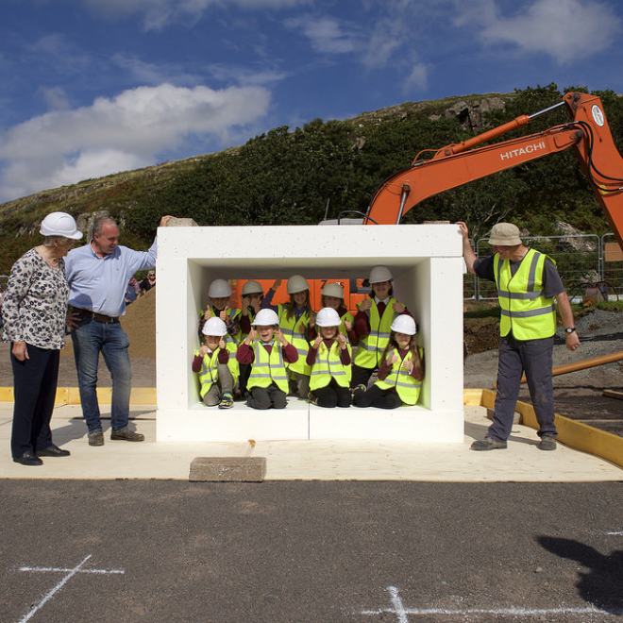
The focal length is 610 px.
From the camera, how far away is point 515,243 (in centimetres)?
518

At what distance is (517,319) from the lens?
528cm

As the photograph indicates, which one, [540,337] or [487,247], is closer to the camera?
[540,337]

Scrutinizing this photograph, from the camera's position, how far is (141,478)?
14.2 ft

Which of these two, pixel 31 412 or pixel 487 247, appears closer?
pixel 31 412

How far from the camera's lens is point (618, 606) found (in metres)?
2.53

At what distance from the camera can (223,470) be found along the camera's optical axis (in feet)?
14.0

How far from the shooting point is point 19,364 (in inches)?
182

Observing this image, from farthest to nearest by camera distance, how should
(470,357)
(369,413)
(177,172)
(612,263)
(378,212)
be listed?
1. (177,172)
2. (612,263)
3. (470,357)
4. (378,212)
5. (369,413)

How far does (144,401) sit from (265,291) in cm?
567

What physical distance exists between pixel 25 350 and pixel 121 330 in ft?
3.40

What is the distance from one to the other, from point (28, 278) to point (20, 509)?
1.77m

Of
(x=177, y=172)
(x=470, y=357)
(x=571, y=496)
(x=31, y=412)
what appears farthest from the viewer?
(x=177, y=172)

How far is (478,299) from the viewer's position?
19.4 meters

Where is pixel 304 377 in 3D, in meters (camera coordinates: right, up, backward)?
(-0.07, -0.69, -6.38)

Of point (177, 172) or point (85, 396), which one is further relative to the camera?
point (177, 172)

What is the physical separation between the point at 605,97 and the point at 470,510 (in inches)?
1800

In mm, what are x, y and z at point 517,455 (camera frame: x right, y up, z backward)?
(1720, -1200, -5059)

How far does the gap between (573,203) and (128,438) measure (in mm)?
36807

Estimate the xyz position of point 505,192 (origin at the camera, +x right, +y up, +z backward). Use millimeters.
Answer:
(10097, 6215, -31578)

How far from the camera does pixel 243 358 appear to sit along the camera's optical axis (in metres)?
5.84

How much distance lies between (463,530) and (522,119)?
791 cm

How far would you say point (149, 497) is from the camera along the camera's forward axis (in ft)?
12.8
